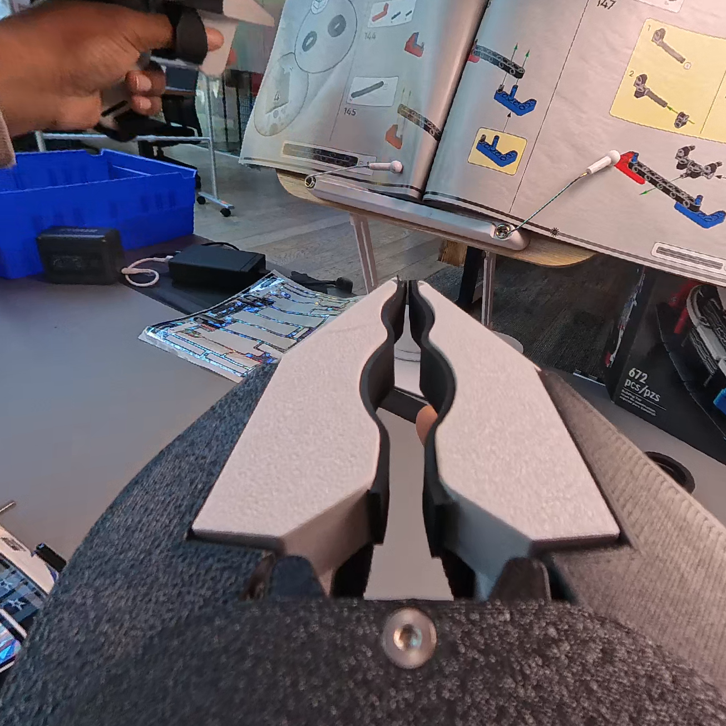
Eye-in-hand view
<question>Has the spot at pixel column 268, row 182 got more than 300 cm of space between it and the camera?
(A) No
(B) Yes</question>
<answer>B</answer>
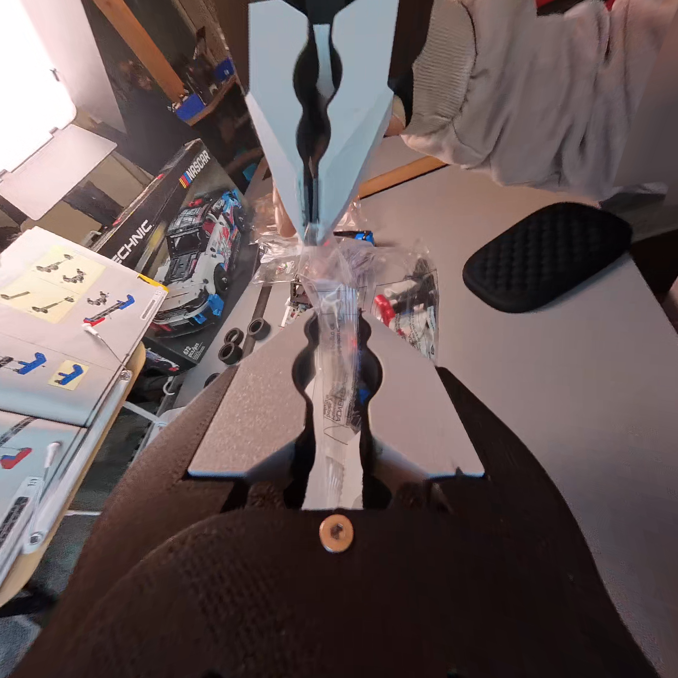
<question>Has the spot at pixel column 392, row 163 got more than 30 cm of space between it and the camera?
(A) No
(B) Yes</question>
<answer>B</answer>
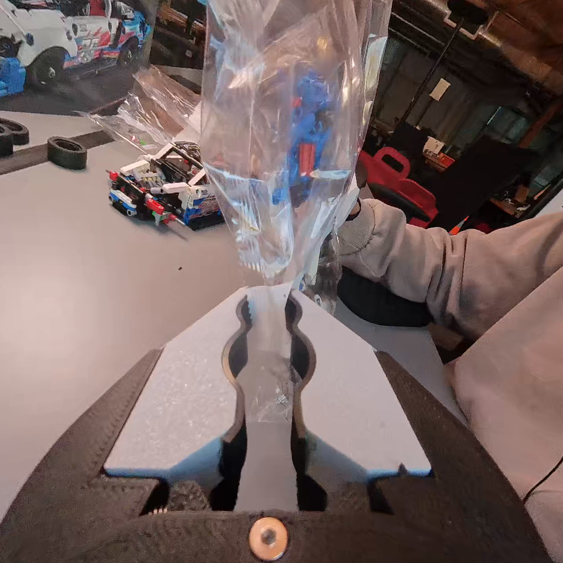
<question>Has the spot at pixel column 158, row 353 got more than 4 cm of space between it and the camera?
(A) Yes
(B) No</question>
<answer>A</answer>
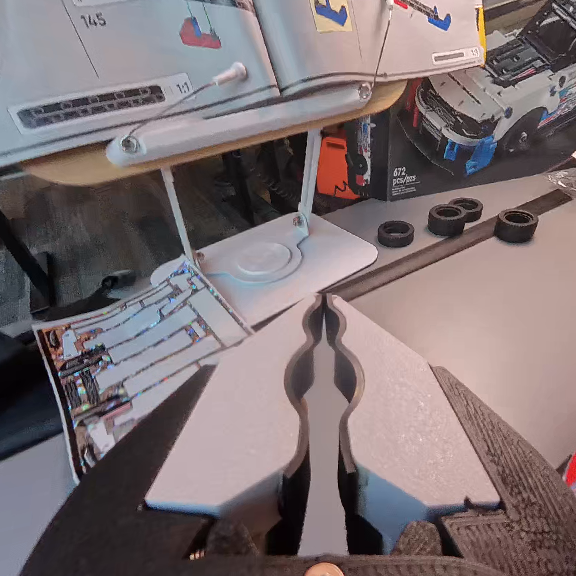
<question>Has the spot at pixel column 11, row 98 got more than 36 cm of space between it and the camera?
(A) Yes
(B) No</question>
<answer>B</answer>
